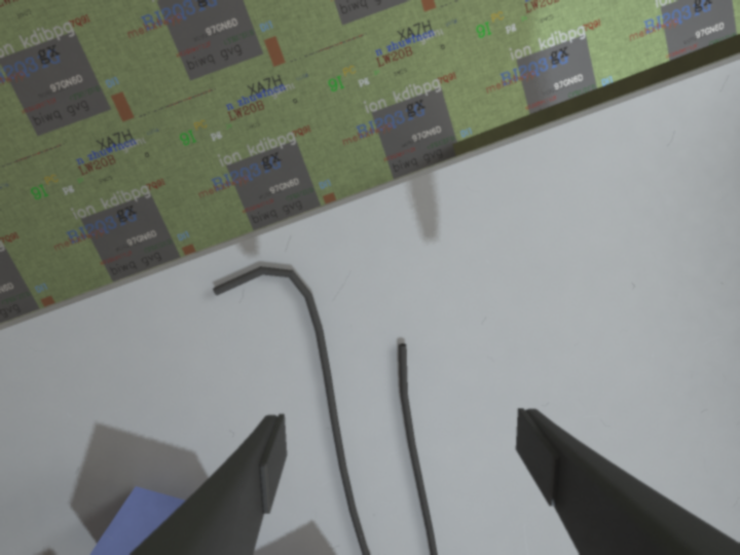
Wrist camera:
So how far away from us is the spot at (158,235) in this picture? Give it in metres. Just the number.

1.009

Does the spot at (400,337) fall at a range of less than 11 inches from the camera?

Yes

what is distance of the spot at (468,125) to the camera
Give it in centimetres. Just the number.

101.4

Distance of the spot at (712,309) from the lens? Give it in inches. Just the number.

7.9

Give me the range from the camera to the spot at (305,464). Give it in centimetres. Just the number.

20.1

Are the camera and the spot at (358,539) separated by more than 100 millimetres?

Yes

